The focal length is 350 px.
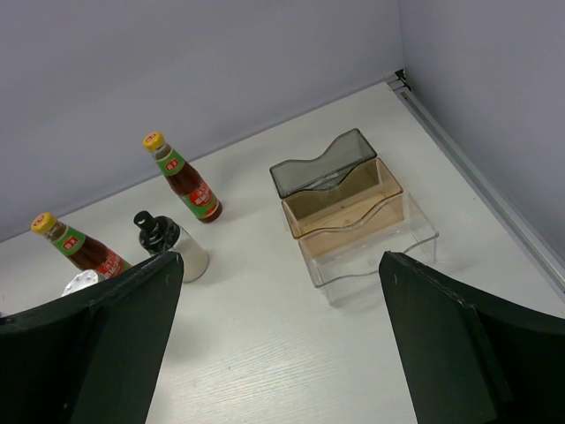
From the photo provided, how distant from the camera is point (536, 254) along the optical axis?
0.426 meters

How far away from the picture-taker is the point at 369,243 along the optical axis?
497mm

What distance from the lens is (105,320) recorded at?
0.088 meters

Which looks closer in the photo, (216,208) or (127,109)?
(216,208)

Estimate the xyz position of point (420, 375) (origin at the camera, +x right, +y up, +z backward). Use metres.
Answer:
(0.044, -0.051, -0.107)

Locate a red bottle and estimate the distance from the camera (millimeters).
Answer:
[186,177], 576 millimeters

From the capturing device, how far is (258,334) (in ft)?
1.549

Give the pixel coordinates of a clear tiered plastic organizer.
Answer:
[349,213]

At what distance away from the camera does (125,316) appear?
9.9cm

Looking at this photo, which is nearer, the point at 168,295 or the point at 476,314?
the point at 476,314

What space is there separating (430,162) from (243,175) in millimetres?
341

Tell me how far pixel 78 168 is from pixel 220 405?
62.1 cm

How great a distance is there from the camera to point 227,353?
47.0 centimetres

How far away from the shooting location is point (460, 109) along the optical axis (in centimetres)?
55.6

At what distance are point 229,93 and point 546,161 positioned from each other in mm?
555

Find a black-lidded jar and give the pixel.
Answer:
[170,246]

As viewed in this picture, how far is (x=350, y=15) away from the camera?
653 millimetres

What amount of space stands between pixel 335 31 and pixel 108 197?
0.617m

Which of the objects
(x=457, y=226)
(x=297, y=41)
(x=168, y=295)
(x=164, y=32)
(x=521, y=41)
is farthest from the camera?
(x=297, y=41)

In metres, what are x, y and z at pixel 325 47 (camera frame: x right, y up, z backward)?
(0.091, 0.324, -0.687)
